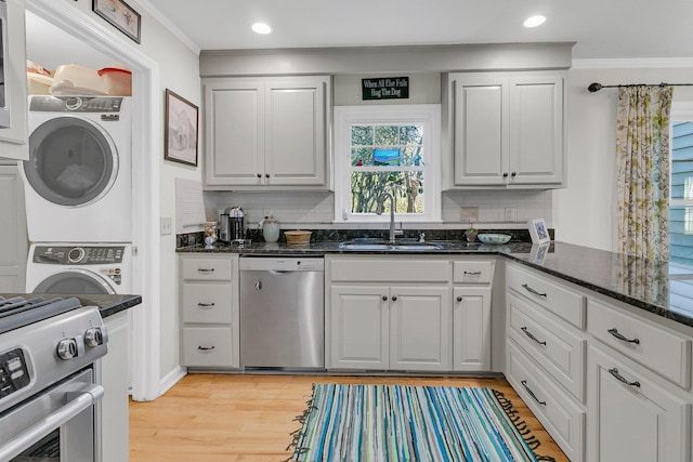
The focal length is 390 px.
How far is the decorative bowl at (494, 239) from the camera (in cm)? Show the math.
Edge pixels: (477, 237), (511, 237)
Real size ~ 27.7 cm
Size in pixels = 511 - 477 = 34 px
Distance from the camera = focal length * real size / size in pixels = 390 * 27.7 / 34 = 317.7 cm
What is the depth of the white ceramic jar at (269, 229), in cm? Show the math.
Edge pixels: (269, 215), (270, 243)
Real size ~ 23.3 cm
Size in pixels = sqrt((270 - 269)**2 + (243 - 215)**2) = 28 px
Distance from the camera = focal length * real size / size in pixels = 390 * 23.3 / 28 = 324.5 cm
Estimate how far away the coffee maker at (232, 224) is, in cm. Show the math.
Edge pixels: (232, 206), (232, 242)
Real size ~ 30.2 cm
Size in pixels = 242 - 206 = 36 px
Distance from the camera = focal length * real size / size in pixels = 390 * 30.2 / 36 = 327.2 cm
